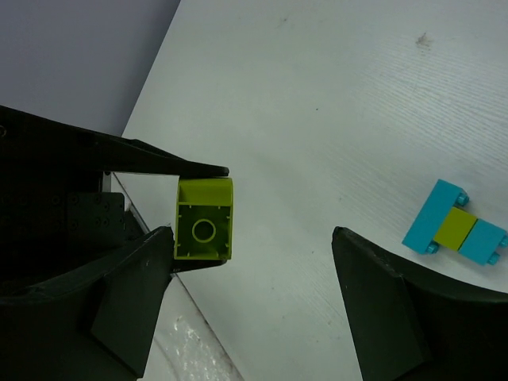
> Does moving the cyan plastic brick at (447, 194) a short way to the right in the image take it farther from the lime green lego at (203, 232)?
yes
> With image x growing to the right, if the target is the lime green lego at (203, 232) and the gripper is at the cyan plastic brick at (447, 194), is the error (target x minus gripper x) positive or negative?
negative
